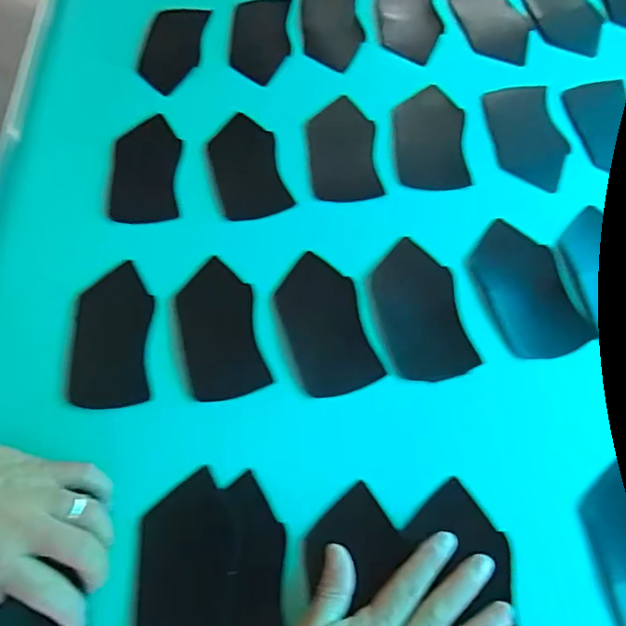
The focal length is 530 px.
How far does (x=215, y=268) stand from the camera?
47.3 cm

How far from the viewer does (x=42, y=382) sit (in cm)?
42.9

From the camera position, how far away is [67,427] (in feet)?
1.36

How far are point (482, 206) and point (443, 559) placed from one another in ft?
1.04

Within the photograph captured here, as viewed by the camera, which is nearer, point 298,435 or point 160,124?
point 298,435

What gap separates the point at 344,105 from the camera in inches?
22.39

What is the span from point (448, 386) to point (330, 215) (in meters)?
0.19

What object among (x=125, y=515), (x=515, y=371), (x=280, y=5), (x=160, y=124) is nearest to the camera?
(x=125, y=515)

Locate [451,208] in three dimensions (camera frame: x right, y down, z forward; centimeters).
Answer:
(13.3, -10.0, 50.3)

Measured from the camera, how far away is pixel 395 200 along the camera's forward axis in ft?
1.67

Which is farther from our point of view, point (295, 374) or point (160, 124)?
point (160, 124)

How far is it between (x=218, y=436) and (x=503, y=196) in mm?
347

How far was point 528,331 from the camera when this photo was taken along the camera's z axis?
449 millimetres

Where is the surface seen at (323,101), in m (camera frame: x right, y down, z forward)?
(0.011, -0.226, 0.561)

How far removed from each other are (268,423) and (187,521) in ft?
0.30

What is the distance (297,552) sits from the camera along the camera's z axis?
0.37 meters

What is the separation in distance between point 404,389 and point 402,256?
12.5cm

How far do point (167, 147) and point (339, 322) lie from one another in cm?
25.8

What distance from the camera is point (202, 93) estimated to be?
0.57 m

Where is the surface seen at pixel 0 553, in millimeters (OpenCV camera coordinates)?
(-185, 142, 311)

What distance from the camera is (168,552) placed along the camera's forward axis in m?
0.38

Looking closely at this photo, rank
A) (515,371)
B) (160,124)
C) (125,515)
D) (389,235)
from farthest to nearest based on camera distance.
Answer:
(160,124) > (389,235) > (515,371) > (125,515)

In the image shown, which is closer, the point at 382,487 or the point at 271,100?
the point at 382,487
